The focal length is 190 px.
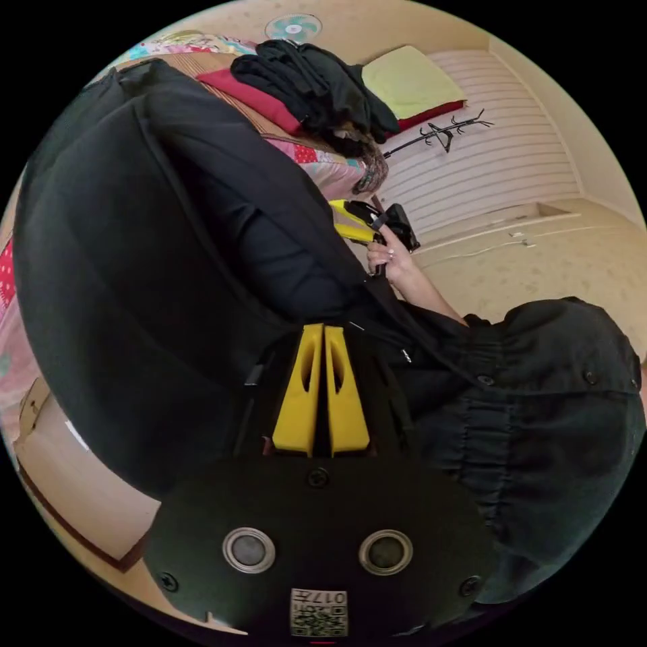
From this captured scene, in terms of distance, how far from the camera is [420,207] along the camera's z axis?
2072 millimetres

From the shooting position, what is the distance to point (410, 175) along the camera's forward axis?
1.872 m

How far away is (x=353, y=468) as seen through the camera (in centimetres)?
4.8

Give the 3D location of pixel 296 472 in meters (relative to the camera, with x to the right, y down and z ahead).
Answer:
(-0.009, 0.042, 0.047)

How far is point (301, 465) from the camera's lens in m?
0.049

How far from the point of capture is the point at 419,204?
2060mm

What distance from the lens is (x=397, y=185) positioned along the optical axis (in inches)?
79.34

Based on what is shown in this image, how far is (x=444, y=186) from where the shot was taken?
1.761m

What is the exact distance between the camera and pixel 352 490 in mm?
42

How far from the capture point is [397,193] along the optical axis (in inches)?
82.41
